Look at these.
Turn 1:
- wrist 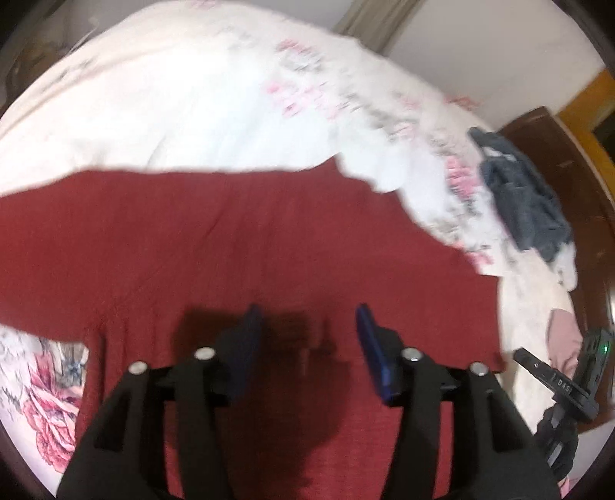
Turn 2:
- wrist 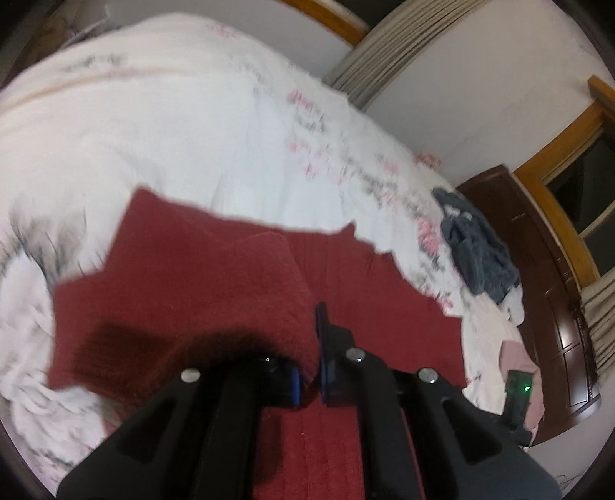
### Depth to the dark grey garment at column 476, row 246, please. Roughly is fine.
70 centimetres

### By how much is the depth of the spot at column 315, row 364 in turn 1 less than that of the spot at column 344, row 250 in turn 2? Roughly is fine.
18 centimetres

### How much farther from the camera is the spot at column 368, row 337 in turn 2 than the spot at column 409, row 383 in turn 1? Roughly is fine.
22 centimetres

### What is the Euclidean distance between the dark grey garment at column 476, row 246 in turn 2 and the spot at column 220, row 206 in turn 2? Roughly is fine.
83 centimetres

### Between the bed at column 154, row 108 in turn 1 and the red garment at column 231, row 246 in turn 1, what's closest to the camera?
the red garment

